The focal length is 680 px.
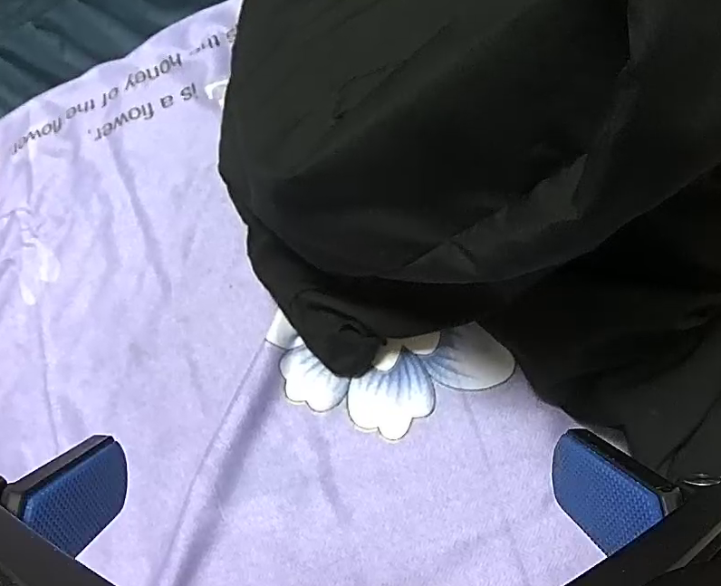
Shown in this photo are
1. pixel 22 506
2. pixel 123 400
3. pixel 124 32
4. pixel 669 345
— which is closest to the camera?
pixel 22 506

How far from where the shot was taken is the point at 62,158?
44.3 centimetres

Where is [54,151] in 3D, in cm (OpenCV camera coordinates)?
(-22.0, -10.1, 44.8)

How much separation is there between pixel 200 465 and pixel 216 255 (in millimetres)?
122

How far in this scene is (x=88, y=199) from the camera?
1.398ft

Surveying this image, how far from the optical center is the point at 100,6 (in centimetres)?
79.1

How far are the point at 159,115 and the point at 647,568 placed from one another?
426mm

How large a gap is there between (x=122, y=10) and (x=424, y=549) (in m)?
0.778

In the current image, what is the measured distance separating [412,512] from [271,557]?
0.075m

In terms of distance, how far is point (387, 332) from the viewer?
1.048 feet

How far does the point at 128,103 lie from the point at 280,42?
0.461 feet

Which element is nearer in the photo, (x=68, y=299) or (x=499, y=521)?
(x=499, y=521)

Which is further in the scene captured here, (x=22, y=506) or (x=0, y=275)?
(x=0, y=275)

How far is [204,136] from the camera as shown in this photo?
42.0 cm

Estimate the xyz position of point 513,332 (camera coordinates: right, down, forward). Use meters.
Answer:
(0.073, 0.019, 0.320)

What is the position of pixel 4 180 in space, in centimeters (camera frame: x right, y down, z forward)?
(-26.5, -8.3, 45.3)

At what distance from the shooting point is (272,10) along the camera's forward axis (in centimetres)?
38.8

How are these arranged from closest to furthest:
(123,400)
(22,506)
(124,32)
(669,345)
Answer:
(22,506), (669,345), (123,400), (124,32)

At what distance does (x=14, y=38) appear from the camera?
81.6 centimetres

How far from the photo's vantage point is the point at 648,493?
104 millimetres

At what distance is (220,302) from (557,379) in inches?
7.49

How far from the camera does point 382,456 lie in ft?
1.078

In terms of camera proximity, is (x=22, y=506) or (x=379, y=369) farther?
(x=379, y=369)
